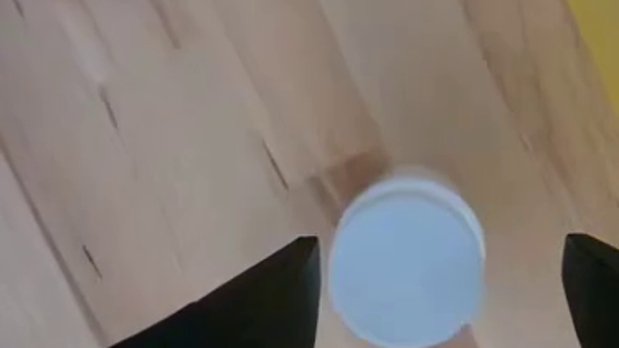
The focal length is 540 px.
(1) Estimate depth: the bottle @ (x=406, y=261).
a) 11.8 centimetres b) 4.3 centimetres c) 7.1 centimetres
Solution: a
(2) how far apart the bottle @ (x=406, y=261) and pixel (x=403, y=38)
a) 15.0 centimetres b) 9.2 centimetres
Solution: b
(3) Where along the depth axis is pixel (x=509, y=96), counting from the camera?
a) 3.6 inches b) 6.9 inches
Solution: b
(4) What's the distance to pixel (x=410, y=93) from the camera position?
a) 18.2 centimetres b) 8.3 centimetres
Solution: a
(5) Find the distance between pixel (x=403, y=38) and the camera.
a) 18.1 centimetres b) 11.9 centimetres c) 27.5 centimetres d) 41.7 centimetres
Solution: a
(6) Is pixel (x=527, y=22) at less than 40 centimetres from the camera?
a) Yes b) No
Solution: a
